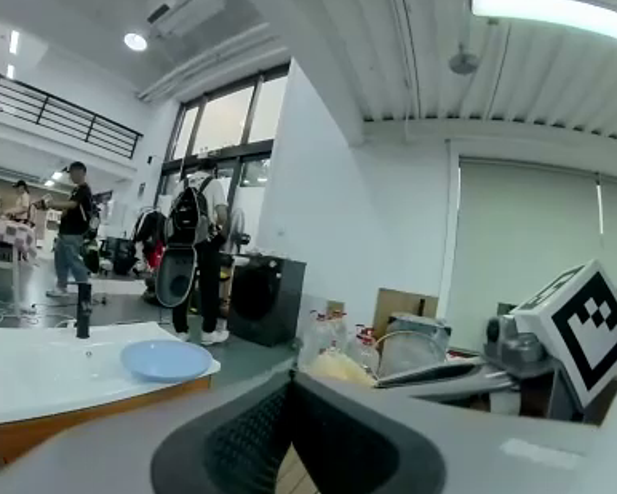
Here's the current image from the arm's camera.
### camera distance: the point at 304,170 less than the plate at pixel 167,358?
no

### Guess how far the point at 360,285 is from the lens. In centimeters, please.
~256.4cm

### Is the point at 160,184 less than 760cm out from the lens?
yes

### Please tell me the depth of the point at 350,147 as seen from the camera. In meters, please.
~2.796m

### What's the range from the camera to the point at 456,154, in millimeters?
~2285mm

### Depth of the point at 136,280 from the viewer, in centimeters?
~317.9cm

